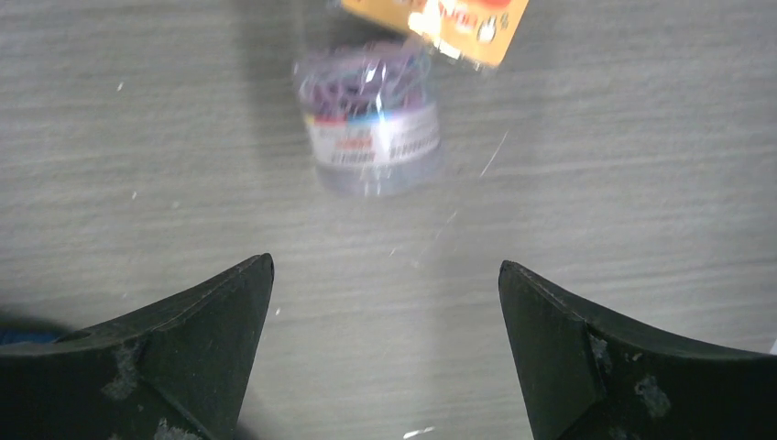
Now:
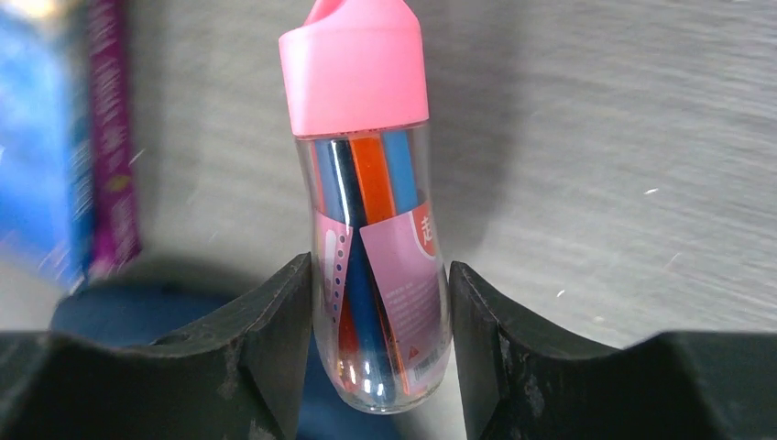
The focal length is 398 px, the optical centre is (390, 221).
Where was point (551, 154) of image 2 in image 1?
[30, 85]
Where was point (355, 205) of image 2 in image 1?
out of view
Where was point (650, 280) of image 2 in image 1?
[179, 158]
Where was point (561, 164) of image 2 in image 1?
[44, 90]
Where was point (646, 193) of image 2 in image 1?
[118, 91]
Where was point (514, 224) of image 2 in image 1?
[55, 153]
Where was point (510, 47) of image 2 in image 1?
out of view
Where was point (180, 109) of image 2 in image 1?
out of view
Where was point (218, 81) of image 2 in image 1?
out of view
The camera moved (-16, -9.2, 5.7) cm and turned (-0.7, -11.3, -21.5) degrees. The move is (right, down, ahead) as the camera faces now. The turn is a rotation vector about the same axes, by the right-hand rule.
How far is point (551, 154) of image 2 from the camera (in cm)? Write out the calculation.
Same point in image 1: (30, 85)
Lens distortion: small
Corrected for the turn = (30, 85) rotated by (0.7, 11.3, 21.5) degrees = (212, 2)
Parallax in x = 212 - 551 = -339 px
Pixels from centre = 212 - 390 = -178 px
Depth = (focal length * move right - pixels from centre * move ahead) / parallax = (398 * (-16) - (-178) * 5.7) / (-339) = (-6368 - (-1014.6)) / (-339) = -5353.4 / (-339) = 15.8 cm
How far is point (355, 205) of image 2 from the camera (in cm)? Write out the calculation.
Same point in image 1: out of view, so can't triangulate
Depth ≈ 11.9 cm
